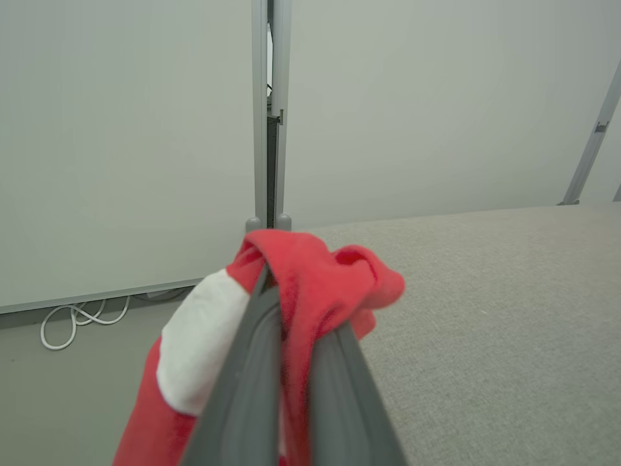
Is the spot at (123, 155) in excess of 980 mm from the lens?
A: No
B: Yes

A

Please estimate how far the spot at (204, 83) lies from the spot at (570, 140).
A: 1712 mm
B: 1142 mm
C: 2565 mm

B

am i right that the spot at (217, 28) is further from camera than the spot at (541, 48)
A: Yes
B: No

B

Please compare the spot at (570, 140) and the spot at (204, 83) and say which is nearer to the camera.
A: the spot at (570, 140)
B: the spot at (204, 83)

B

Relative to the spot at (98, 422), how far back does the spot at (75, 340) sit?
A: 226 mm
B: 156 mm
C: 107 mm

B

